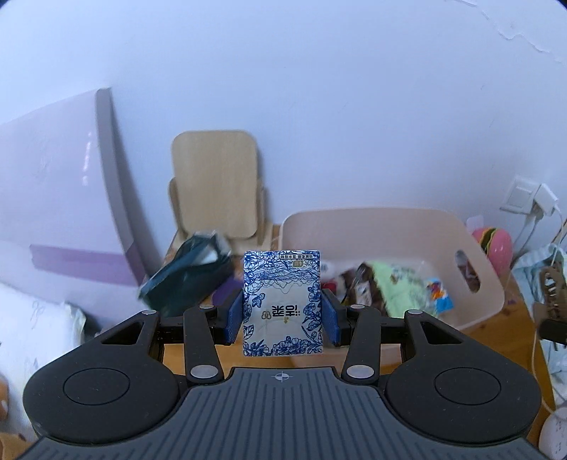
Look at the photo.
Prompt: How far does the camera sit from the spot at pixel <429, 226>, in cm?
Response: Around 39.3 cm.

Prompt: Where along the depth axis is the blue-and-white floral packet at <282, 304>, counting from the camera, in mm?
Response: 125 mm from the camera.

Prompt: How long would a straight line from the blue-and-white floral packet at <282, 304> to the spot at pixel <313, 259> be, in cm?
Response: I'd say 2.7 cm.

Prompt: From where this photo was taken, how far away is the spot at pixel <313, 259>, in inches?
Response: Close to 5.1 in.

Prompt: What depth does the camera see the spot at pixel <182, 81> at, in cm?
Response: 32.2 cm.

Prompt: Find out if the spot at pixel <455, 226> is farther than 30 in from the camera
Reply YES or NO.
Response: NO

